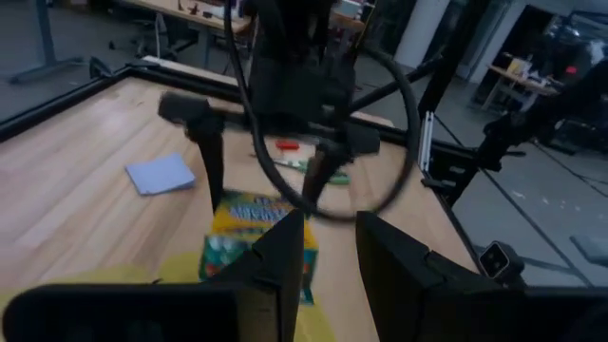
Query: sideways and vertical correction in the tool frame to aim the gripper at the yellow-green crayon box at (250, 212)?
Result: Left by 5.3 centimetres, then down by 5.3 centimetres.
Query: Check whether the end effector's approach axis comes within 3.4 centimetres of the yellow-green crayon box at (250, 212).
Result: No.
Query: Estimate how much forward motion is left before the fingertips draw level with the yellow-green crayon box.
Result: 11.7 centimetres.
